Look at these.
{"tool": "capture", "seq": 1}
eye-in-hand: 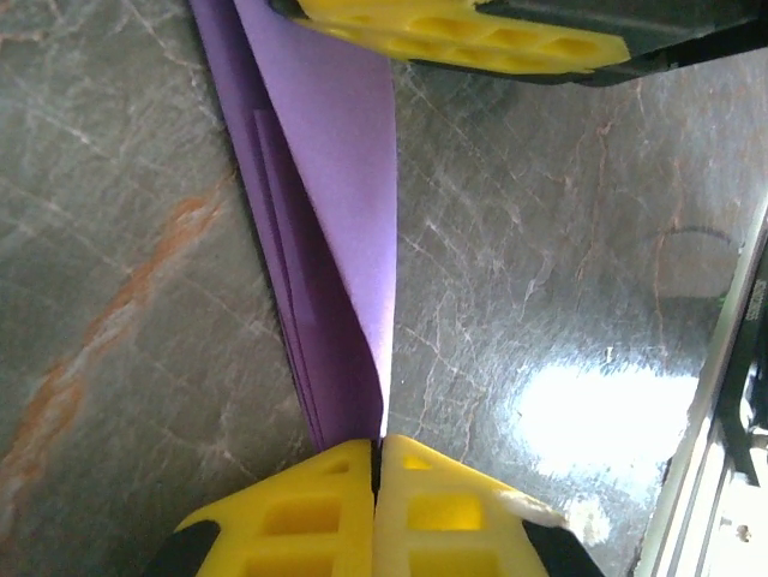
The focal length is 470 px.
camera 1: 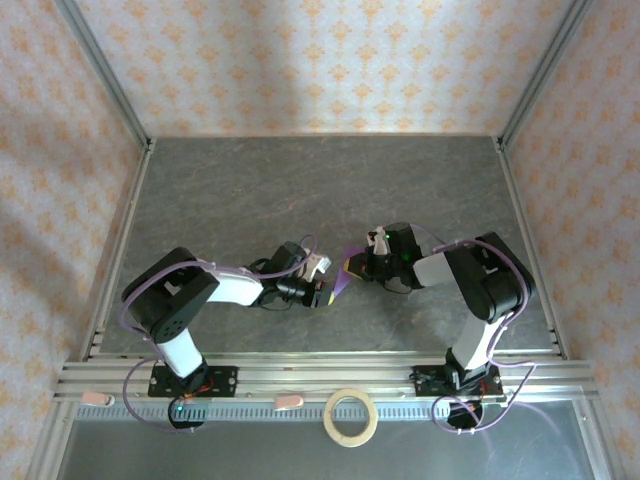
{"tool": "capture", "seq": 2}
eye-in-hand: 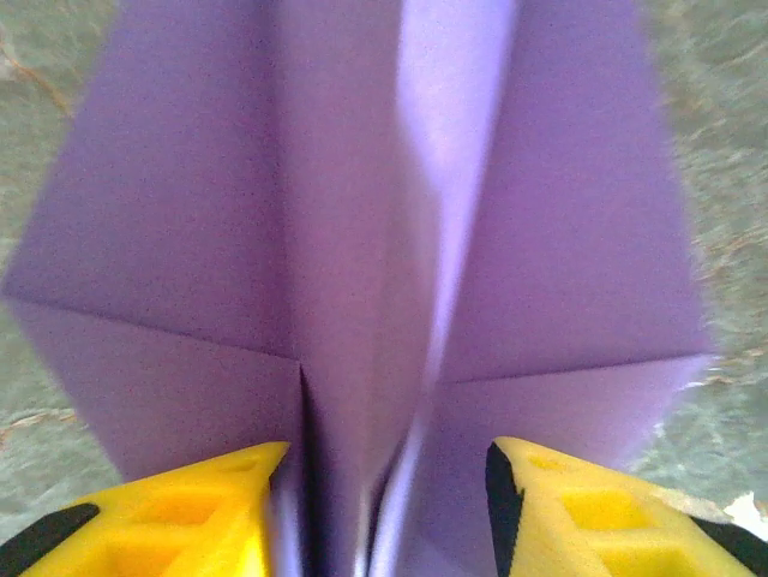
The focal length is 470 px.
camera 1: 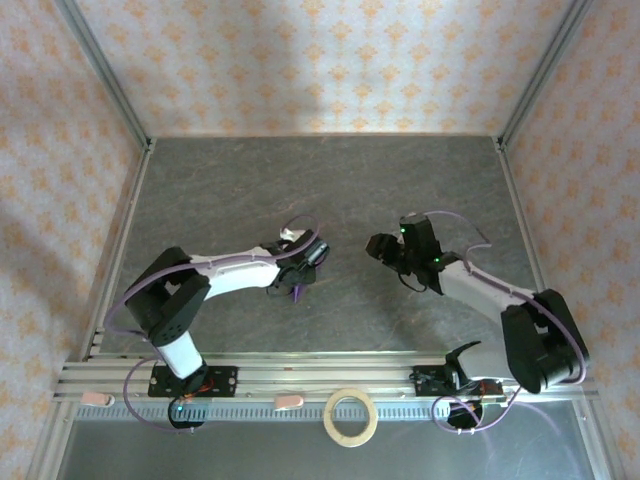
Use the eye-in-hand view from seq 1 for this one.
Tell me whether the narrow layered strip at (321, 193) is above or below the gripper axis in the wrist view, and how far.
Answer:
up 0.050 metres
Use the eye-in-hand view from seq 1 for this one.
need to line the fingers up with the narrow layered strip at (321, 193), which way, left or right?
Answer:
left
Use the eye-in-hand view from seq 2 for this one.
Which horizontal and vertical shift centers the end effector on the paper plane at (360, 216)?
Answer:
left 0.006 metres, up 0.041 metres
